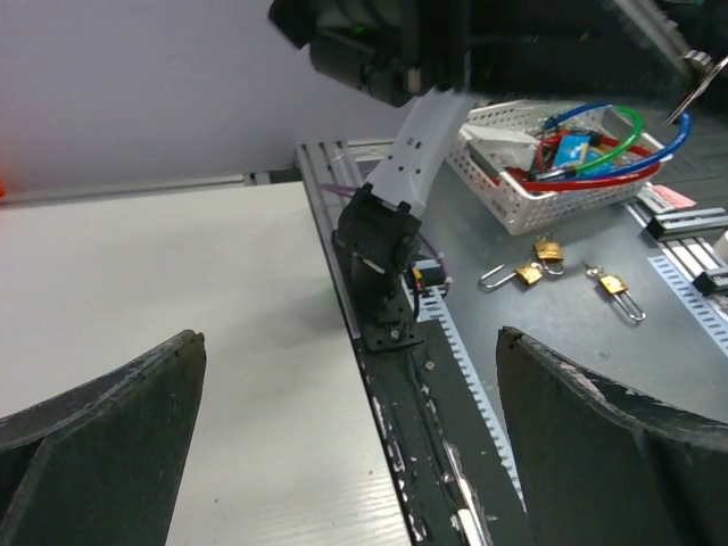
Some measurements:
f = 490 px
farther from viewpoint pixel (36, 114) vs pixel (113, 441)	Pixel (36, 114)
farther from viewpoint pixel (546, 151) vs pixel (135, 229)	Pixel (546, 151)
farther from viewpoint pixel (2, 466) vs pixel (257, 197)	Pixel (257, 197)
distance between pixel (2, 466) and pixel (546, 151)	85.9 centimeters
depth to pixel (633, 329)	63.9 centimeters
d(pixel (135, 229), pixel (113, 441))	63.6 centimeters
est. distance pixel (36, 114) to pixel (633, 329)	84.5 centimeters
